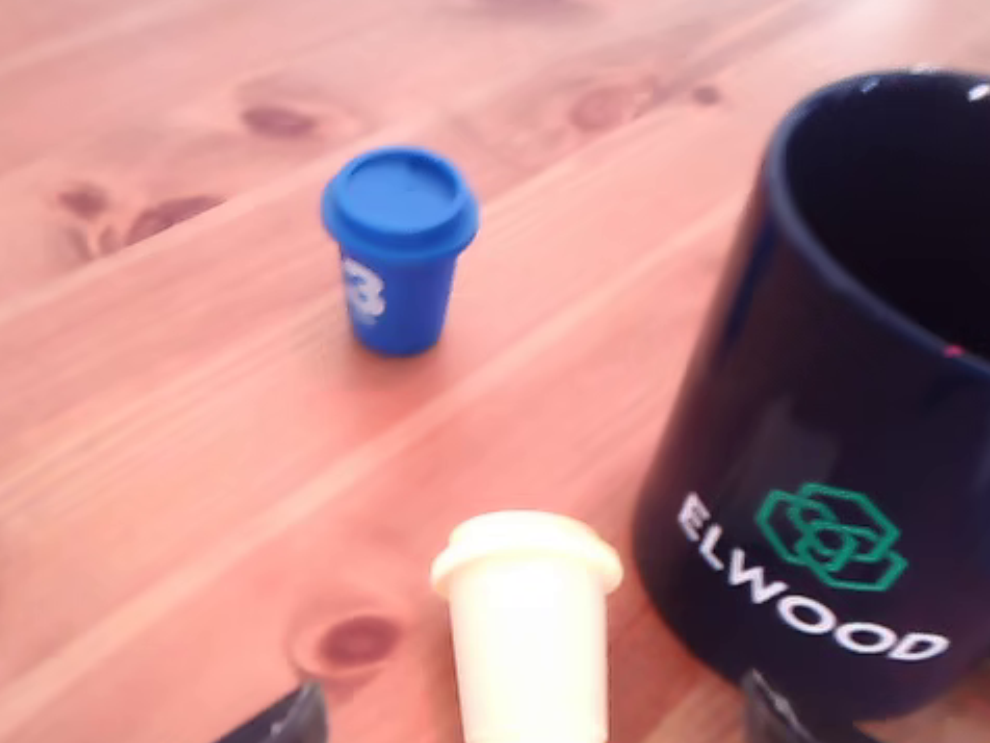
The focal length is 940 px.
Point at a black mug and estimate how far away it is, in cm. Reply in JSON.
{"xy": [909, 429], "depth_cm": 13.1}
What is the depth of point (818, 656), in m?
0.18
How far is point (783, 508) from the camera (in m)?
0.16
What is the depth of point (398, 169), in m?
0.22
